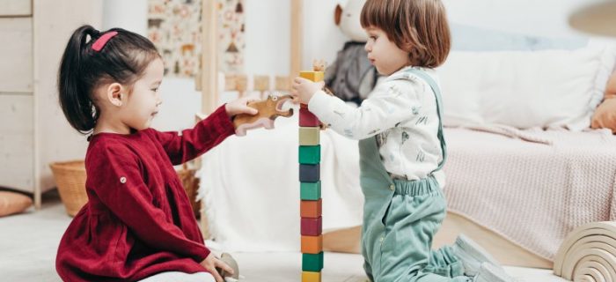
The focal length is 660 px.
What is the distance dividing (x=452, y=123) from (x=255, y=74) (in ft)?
2.71

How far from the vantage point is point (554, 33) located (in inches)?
94.5

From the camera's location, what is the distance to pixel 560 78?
2.12 metres

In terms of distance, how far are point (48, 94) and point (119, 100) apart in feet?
4.59

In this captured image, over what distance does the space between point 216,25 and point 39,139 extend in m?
0.92

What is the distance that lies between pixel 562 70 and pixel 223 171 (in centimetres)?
114

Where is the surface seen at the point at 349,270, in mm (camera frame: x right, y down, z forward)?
(105, 327, 1656)

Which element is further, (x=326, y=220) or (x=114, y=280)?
(x=326, y=220)

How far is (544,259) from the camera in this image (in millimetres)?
1672

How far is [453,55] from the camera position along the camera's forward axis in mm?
2338

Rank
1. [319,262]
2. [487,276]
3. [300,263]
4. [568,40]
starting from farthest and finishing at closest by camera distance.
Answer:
[568,40] > [300,263] > [319,262] > [487,276]

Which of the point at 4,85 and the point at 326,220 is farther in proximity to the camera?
the point at 4,85

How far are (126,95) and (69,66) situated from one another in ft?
0.39

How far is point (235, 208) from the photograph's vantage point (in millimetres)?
1916

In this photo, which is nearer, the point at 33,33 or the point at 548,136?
the point at 548,136

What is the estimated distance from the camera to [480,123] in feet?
7.06

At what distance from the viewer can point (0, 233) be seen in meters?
2.06

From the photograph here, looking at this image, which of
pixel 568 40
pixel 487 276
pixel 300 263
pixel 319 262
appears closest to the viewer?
pixel 487 276

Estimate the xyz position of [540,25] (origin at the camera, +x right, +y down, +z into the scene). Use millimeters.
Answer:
(856, -422, 2416)

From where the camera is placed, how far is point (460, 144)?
1773mm

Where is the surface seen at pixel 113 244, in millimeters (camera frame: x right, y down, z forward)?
(-368, 195, 1238)

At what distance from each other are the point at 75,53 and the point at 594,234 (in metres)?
1.18

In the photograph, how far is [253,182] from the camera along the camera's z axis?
6.28 feet
